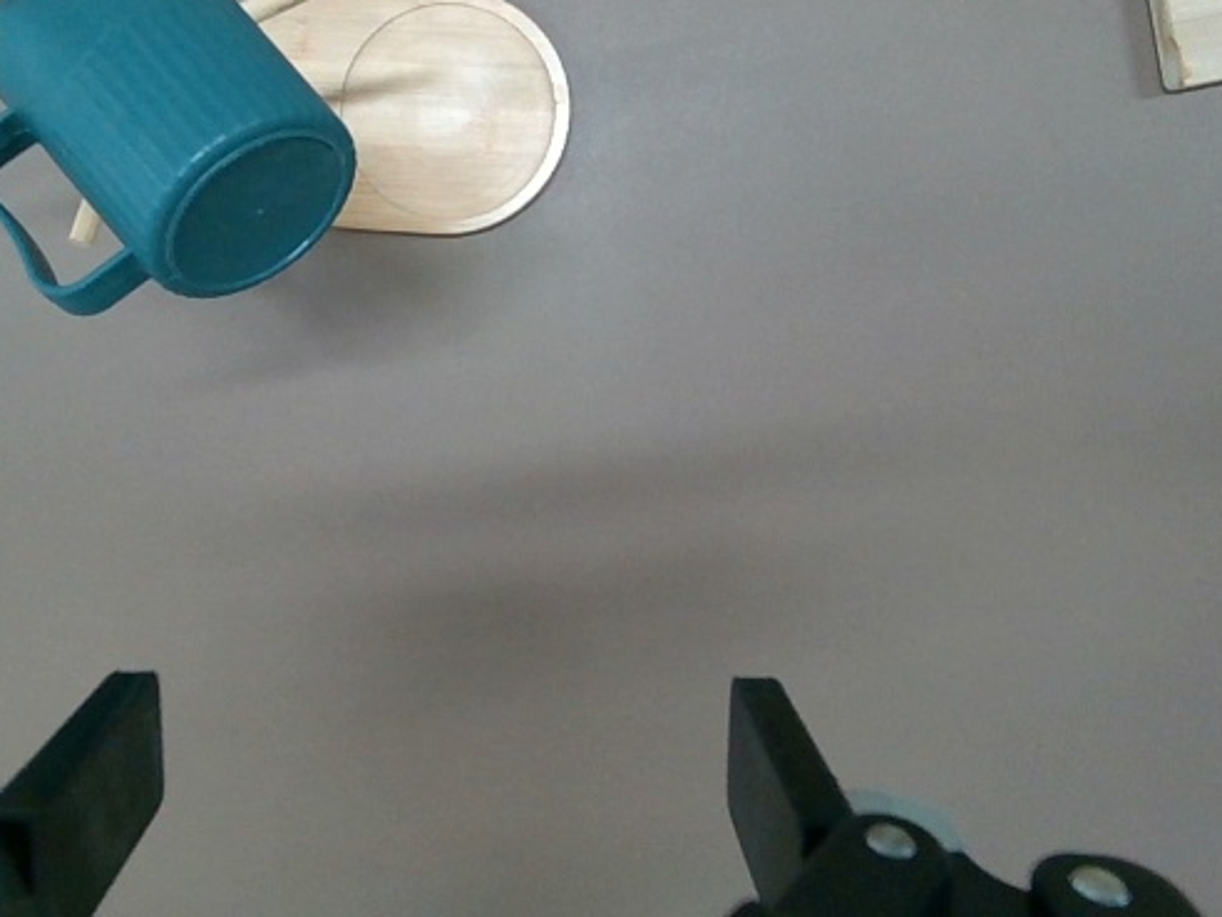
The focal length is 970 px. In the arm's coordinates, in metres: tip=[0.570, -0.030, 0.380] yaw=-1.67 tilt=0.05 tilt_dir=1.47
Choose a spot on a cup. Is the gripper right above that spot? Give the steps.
Cup: at (122, 58)
Going straight down, the gripper lands at: (523, 380)
Offset right in the image ≈ -0.106 m
Offset up in the image ≈ 0.133 m
Image right, in the arm's axes = (cos(yaw), sin(yaw)) = (cos(-1.67), sin(-1.67)) = (-0.099, -0.995)
Image up, in the arm's axes = (-sin(yaw), cos(yaw)) = (0.995, -0.099)
Move = offset right · image right + offset up · image up = -0.106 · (-0.099, -0.995) + 0.133 · (0.995, -0.099) = (0.143, 0.092) m
Target = tip + move = (0.570, -0.030) + (0.143, 0.092) = (0.713, 0.062) m
Length of the move = √(0.143² + 0.092²) = 0.170 m
Lined up (within 0.02 m)? 0.170 ≥ 0.02, so no
